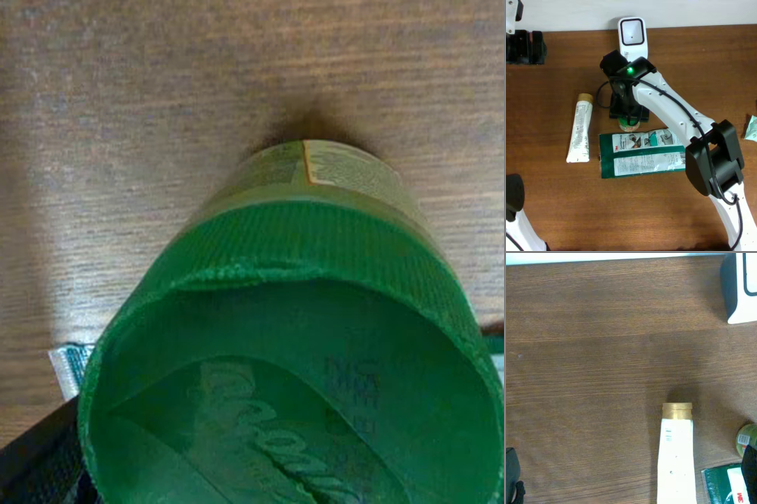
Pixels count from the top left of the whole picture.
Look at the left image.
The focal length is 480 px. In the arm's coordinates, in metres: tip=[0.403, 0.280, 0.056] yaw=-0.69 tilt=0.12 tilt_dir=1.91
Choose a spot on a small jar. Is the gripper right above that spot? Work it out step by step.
Small jar: at (301, 372)
Where the gripper would land: (280, 412)
Gap right in the image: about 0.004 m
Gap up in the image: about 0.017 m
Image right, in the arm's axes = (cos(yaw), sin(yaw)) = (cos(-0.69), sin(-0.69)) = (0.771, -0.637)
Image up, in the arm's axes = (-sin(yaw), cos(yaw)) = (0.637, 0.771)
Move = gap right * image right + gap up * image up = 0.004 * (0.771, -0.637) + 0.017 * (0.637, 0.771) = (0.014, 0.011) m
Goal = tip + move = (0.403, 0.280) + (0.014, 0.011) = (0.417, 0.291) m
Length of the move = sqrt(0.014^2 + 0.011^2) = 0.018 m
Lined up (within 0.02 m)? 0.018 < 0.02, so yes
